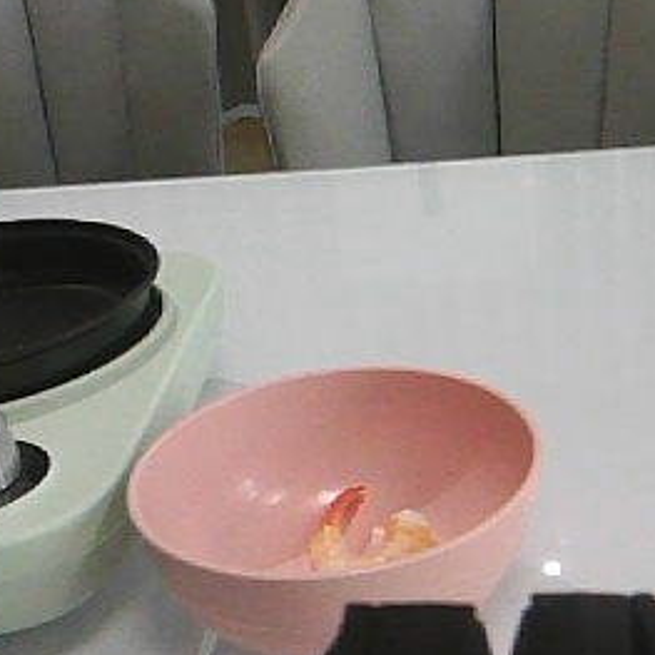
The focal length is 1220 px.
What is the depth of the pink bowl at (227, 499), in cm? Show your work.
Actual size ≈ 12.6 cm
Opposite edges: (162, 566), (533, 433)
Apparent size = sqrt((533 - 162)^2 + (566 - 433)^2) = 394 px
Depth = focal length * actual size / apparent size = 1220 * 12.6 / 394 = 39.0 cm
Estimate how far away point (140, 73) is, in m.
1.693
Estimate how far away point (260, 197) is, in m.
0.844
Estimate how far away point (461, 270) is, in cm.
70.1
